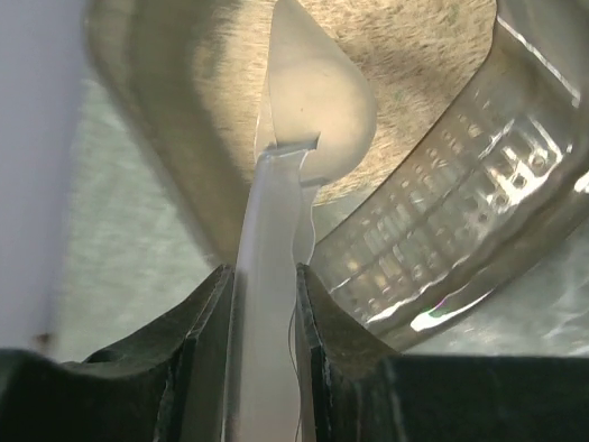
Please tell me the depth of the spot at pixel (549, 291) as seen from the camera. Answer in a sentence.
The depth is 24.5 centimeters.
Estimate depth: the spot at pixel (181, 404). Tell me briefly.
Around 7.2 centimeters.
Tell me if the spot at pixel (577, 94) is beyond 40 centimeters from the camera.
no
When you look at this photo, can you tell me which of the two, the spot at pixel (27, 22) or the spot at pixel (558, 425), is positioned farther away from the camera that took it? Answer in a sentence.
The spot at pixel (27, 22) lies farther out.
Say the depth of the spot at pixel (484, 17). Tell me briefly.
Roughly 25.1 centimeters.
camera to the spot at pixel (98, 328) distance pls
Tell me briefly.
58.3 centimeters or so.
How far does the spot at pixel (549, 291) sit from the spot at pixel (558, 425)? Tell me briefly.
Roughly 24.7 centimeters in a straight line.
